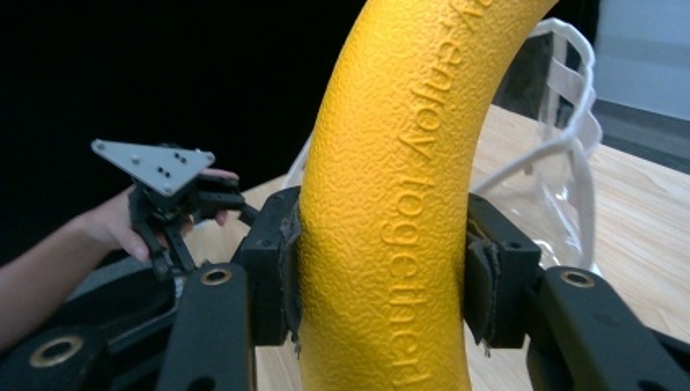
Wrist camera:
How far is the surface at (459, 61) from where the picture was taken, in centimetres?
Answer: 7.3 centimetres
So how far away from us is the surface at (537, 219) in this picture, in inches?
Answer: 16.2 inches
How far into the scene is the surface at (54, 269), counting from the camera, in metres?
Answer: 0.365 metres
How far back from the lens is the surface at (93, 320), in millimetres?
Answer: 487 millimetres
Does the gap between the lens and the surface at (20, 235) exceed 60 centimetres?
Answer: yes
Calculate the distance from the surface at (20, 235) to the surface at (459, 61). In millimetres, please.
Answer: 1426 millimetres
